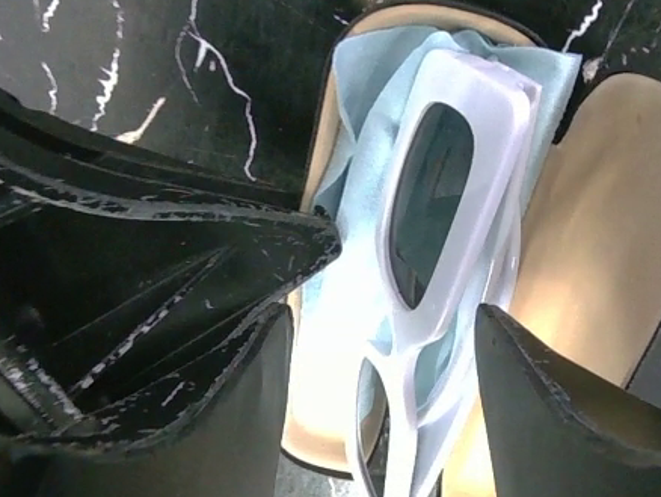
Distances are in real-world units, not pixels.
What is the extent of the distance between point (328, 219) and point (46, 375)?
0.254 feet

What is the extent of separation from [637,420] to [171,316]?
0.338ft

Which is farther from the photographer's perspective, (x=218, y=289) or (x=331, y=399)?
(x=331, y=399)

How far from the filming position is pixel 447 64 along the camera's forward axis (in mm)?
124

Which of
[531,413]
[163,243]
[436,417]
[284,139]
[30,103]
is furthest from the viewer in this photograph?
[30,103]

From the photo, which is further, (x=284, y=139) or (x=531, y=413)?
(x=284, y=139)

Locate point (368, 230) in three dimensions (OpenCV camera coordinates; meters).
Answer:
(0.011, -0.005, 0.161)

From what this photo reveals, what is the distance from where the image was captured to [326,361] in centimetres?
19.4

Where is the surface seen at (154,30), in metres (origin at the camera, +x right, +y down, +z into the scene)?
(-0.054, -0.067, 0.187)

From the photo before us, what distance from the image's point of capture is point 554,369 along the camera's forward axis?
0.096 meters

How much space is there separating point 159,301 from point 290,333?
3.1 cm

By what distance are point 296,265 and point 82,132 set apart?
0.060 meters

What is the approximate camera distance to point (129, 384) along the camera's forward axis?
13.9cm

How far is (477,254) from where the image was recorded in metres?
0.125

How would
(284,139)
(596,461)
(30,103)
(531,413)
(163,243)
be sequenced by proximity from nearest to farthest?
1. (596,461)
2. (531,413)
3. (163,243)
4. (284,139)
5. (30,103)

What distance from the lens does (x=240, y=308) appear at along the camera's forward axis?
0.156 metres

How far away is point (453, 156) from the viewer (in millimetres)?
134

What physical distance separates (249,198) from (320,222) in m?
0.020

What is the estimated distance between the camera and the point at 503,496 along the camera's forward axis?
0.376ft

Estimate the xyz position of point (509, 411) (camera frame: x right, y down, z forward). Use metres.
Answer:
(0.033, 0.030, 0.107)

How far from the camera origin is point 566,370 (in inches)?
3.74

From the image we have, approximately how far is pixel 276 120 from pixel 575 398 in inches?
5.15

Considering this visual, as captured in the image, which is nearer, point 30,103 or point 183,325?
point 183,325
